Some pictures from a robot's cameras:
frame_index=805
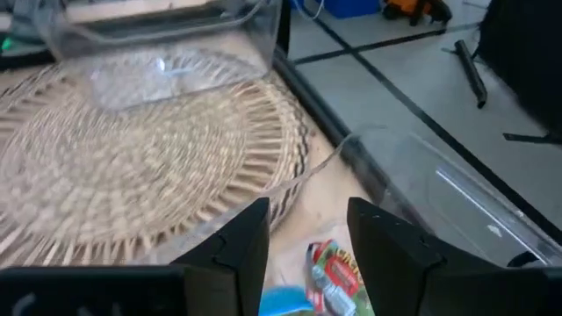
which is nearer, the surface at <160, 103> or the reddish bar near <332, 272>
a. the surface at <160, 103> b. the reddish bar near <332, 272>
b.
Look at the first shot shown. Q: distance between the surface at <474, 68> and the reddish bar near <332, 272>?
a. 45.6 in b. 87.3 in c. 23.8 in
b.
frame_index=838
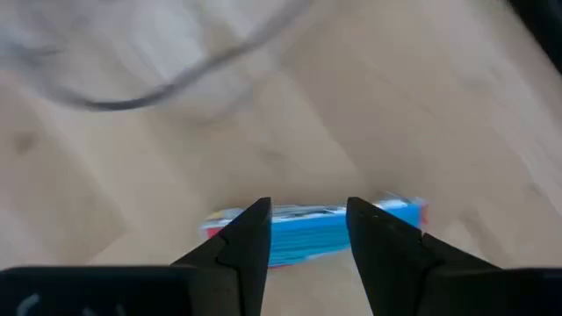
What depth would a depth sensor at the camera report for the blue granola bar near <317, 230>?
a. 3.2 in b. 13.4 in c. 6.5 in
c.
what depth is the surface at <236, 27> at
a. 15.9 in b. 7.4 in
b.
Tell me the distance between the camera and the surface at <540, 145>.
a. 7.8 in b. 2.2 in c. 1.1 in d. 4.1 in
a.
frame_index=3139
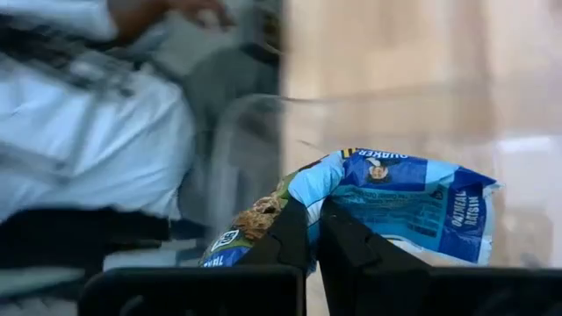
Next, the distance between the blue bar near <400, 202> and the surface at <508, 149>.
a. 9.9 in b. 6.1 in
b.
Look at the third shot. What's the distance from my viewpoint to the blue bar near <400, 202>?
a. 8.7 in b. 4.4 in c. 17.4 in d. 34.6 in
b.
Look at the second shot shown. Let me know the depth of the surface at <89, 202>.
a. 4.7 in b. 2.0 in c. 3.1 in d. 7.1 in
d.
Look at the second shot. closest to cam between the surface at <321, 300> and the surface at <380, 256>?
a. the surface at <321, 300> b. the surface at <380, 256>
b.
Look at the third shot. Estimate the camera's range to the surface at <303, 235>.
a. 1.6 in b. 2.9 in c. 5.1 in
b.
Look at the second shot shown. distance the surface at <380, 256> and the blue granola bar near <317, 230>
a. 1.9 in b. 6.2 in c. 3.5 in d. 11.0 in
c.
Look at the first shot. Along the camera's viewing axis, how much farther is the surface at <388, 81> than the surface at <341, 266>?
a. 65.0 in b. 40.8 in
a.
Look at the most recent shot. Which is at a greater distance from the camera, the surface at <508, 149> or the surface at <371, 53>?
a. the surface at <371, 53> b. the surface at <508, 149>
a.
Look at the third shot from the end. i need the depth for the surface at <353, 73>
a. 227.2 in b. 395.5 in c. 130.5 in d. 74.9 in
d.
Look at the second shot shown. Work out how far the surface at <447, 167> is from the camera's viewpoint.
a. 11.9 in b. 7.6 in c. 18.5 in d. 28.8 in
b.
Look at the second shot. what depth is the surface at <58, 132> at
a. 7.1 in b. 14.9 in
a.
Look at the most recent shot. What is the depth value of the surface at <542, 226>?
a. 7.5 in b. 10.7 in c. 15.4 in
a.
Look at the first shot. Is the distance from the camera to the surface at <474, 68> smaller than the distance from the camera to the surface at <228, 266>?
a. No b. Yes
a.
